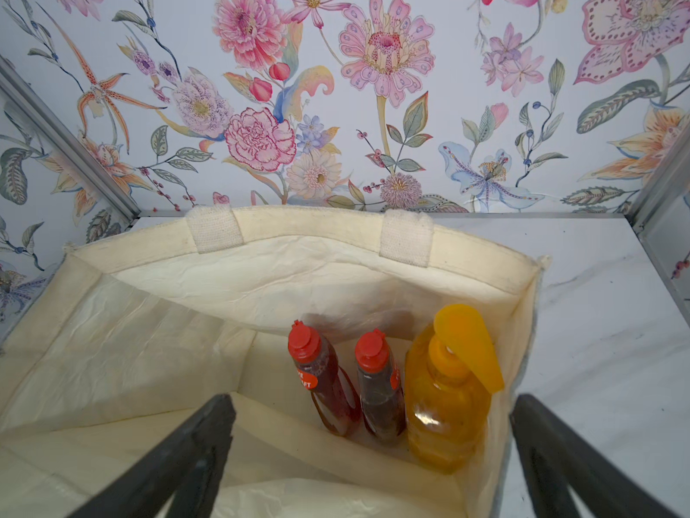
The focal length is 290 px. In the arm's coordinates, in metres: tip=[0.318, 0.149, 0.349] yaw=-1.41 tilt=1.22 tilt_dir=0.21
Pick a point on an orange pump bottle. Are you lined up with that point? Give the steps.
Orange pump bottle: pixel (447, 403)
Spot straight below the gripper: (408, 505)
Error right in the image ≈ 0.040 m
Error up in the image ≈ 0.047 m
Image right, in the arm's axes = (cos(yaw), sin(yaw)) = (cos(-1.41), sin(-1.41)) = (0.160, -0.987)
Image up, in the arm's axes = (-sin(yaw), cos(yaw)) = (0.987, 0.160)
Move = error right × image right + error up × image up = 0.040 × (0.160, -0.987) + 0.047 × (0.987, 0.160) = (0.053, -0.032) m
Target = tip + move = (0.318, 0.149) + (0.053, -0.032) = (0.371, 0.117) m
Distance to move = √(0.053² + (-0.032)²) = 0.062 m
Lined up (within 0.02 m)? 0.062 ≥ 0.02, so no
